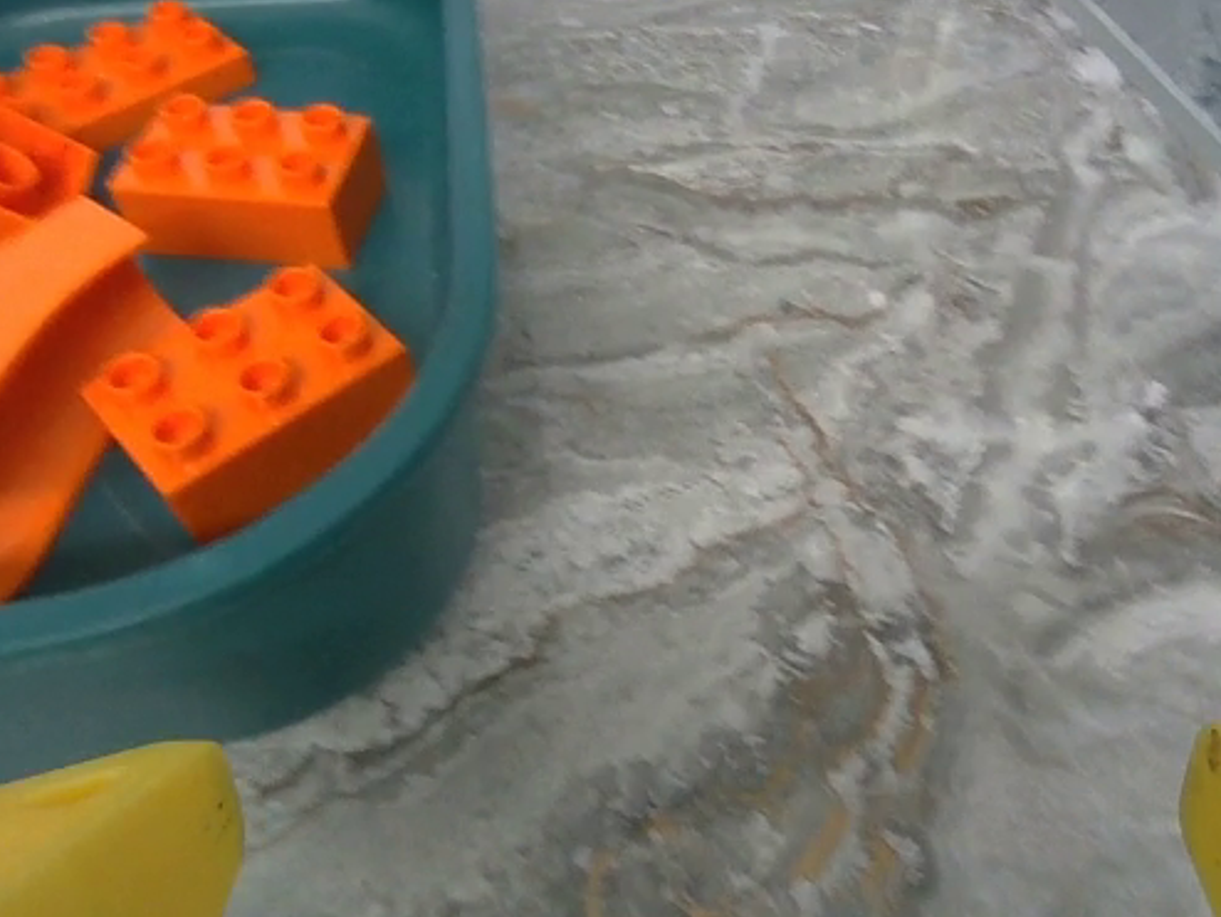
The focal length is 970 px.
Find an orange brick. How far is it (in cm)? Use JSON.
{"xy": [260, 389], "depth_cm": 17.1}
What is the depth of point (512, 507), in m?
0.184
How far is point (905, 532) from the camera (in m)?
0.184
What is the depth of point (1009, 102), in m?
0.274
